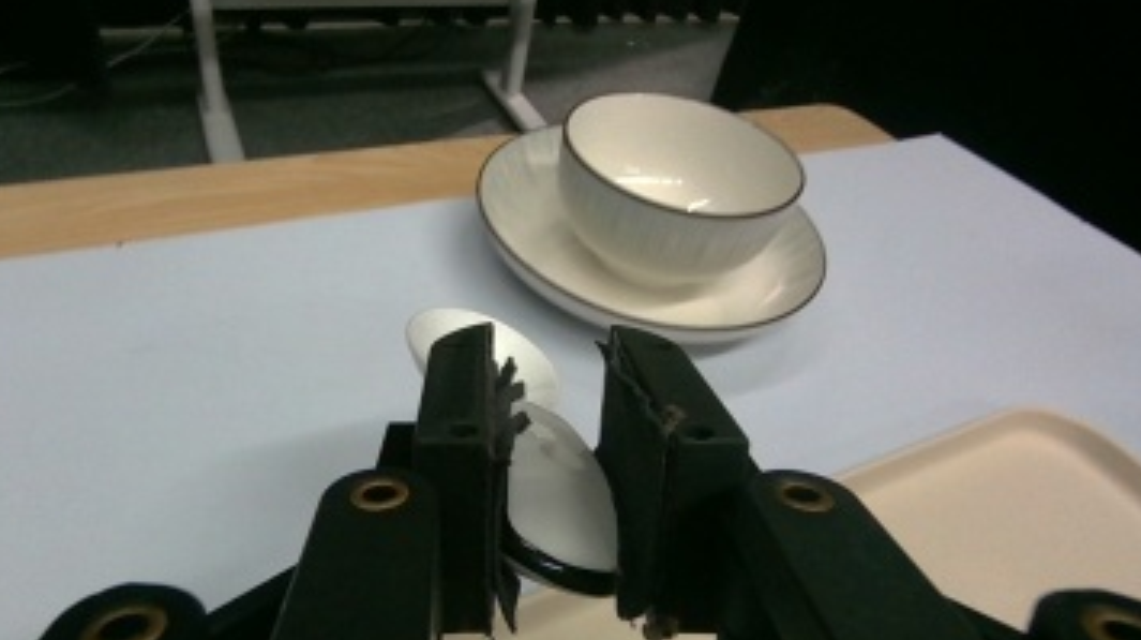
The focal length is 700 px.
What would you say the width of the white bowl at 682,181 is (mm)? approximately 111 mm
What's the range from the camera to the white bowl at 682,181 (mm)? approximately 373 mm
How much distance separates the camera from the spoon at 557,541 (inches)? approximately 3.6 in
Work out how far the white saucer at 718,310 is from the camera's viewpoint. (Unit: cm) approximately 34.1 cm
